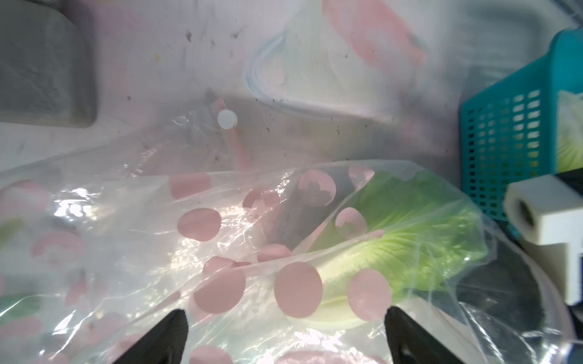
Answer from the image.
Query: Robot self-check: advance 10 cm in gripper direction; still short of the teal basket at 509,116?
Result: Yes
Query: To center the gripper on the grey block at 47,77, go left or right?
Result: Left
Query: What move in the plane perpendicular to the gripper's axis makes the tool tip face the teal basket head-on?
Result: Right 27.7 cm and up 5.5 cm
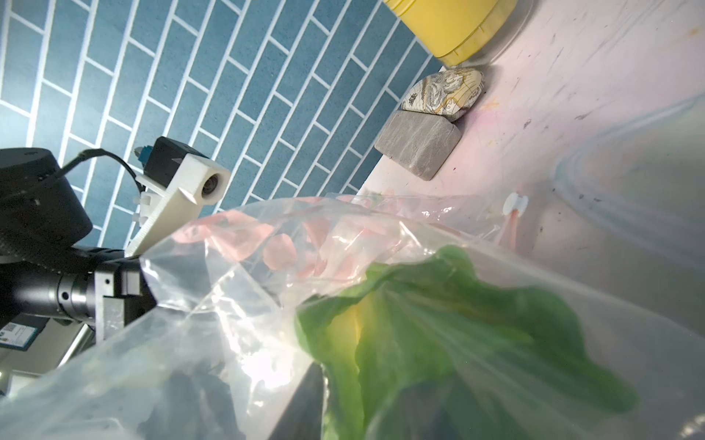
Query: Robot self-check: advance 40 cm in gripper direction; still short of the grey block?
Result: No
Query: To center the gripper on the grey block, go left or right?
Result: Right
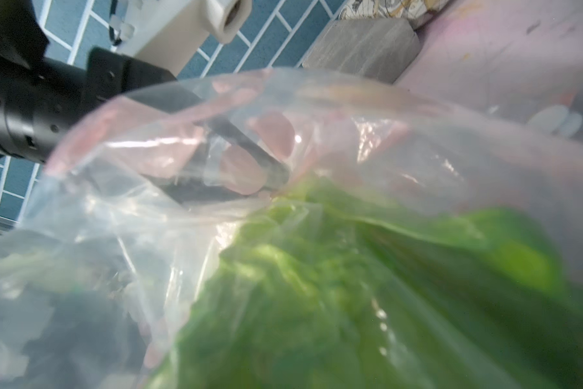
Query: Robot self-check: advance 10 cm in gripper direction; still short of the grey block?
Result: Yes
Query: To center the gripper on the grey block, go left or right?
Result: Right
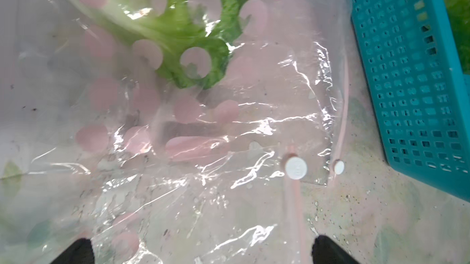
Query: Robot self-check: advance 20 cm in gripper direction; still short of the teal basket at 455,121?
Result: No
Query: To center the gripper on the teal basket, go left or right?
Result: Right
